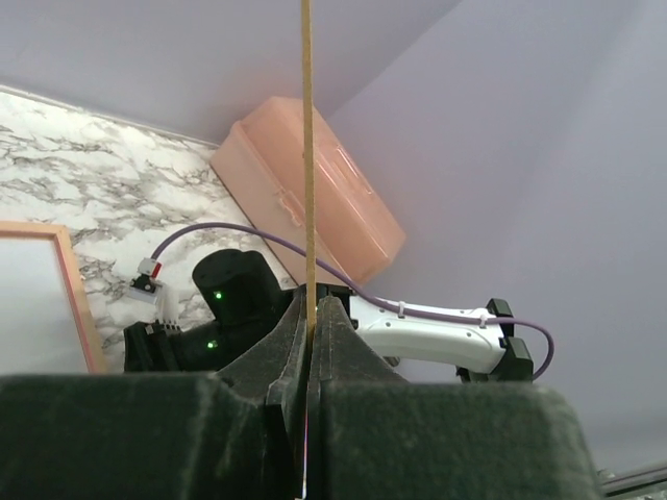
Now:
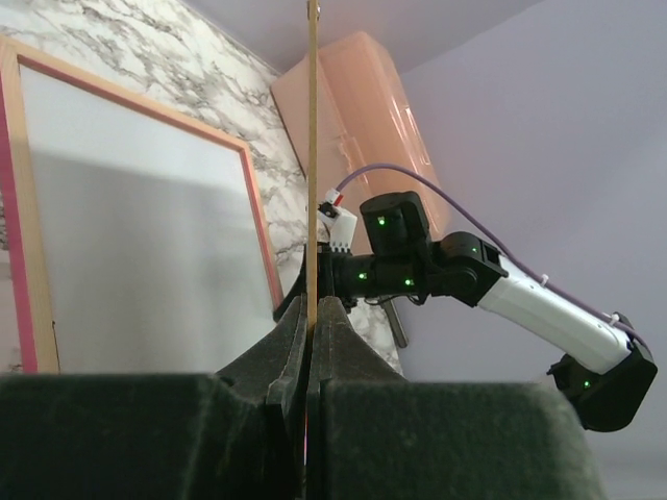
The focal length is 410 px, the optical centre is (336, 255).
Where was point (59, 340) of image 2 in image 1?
hidden
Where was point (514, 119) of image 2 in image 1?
[442, 131]
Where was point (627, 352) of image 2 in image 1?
moved
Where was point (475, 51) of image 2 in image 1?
[393, 78]
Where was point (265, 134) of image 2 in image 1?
[210, 208]
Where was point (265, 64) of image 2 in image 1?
[202, 142]
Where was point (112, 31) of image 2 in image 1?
[43, 170]
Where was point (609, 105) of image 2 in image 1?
[522, 99]
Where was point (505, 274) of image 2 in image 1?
moved
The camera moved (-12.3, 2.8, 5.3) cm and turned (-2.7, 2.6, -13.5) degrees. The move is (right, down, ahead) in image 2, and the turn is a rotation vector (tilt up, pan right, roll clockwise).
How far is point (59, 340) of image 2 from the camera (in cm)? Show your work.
In image 1: hidden, so can't triangulate
Depth ≈ 32.9 cm
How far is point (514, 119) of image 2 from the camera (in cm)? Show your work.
In image 1: (442, 131)
Lens distortion: small
With the camera's turn undone = (442, 131) rotated by (2.7, -2.6, 13.5) degrees = (452, 138)
Shift in x = 452 - 514 = -62 px
Pixels from centre = 452 - 336 = 116 px
Depth = (focal length × move right - pixels from centre × move ahead) / shift = (410 × (-12.3) - 116 × 5.3) / (-62) = (-5043 - 614.8) / (-62) = -5657.8 / (-62) = 91.3 cm
